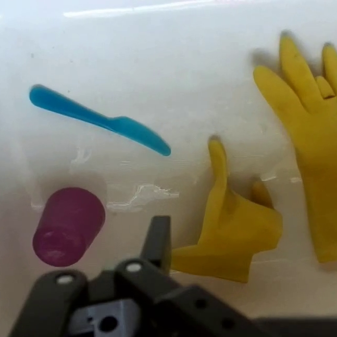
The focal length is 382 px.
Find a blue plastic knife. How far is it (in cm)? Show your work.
Location: (100, 119)
Opposite edges: (29, 91), (169, 145)
Span in the image = √((169 - 29)² + (145 - 91)²) = 150 px
True span ≈ 16.9 cm
Distance = focal length × true span / span in the image = 382 × 16.9 / 150 = 43.0 cm
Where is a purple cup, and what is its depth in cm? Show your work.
Location: (69, 226)
Opposite edges: (47, 264), (87, 190)
Span in the image = √((87 - 47)² + (264 - 190)²) = 84 px
True span ≈ 10.2 cm
Distance = focal length × true span / span in the image = 382 × 10.2 / 84 = 46.4 cm
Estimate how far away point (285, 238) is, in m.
0.536
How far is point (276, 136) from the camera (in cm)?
48.0
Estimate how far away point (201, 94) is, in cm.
45.0
